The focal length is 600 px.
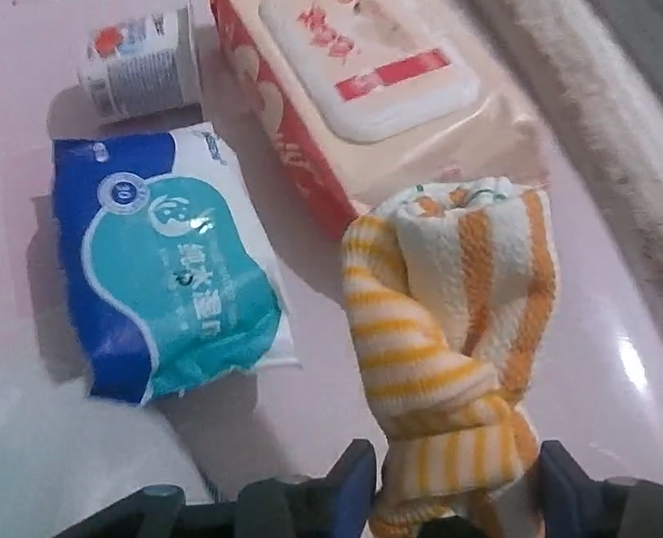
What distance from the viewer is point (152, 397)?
0.210 meters

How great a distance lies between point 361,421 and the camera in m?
0.257

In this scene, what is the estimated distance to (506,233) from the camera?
0.129 meters

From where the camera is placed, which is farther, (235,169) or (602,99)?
(602,99)

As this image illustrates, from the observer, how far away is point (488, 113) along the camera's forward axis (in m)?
0.274

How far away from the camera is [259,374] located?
261 mm

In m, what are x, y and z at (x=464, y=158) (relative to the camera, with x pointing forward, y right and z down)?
(0.272, 0.061, -0.052)

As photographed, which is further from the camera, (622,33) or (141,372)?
(622,33)

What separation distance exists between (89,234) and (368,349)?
14.4 cm

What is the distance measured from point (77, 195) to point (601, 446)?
0.861 ft

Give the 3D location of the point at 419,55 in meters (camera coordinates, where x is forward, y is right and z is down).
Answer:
(0.281, 0.040, -0.106)

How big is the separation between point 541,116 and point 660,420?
19.6cm

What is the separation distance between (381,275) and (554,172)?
232 millimetres

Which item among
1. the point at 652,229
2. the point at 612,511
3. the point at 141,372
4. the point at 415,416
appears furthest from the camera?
the point at 652,229

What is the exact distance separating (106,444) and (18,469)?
28mm

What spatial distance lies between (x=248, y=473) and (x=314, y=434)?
3.4 centimetres

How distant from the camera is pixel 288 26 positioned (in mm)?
284

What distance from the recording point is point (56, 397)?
154mm

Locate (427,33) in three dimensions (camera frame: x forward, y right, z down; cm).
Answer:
(28.8, 4.5, -12.1)

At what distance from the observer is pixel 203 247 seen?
0.770 ft

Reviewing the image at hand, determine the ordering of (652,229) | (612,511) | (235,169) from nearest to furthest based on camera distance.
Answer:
(612,511)
(235,169)
(652,229)

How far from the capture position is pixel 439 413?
0.117 meters
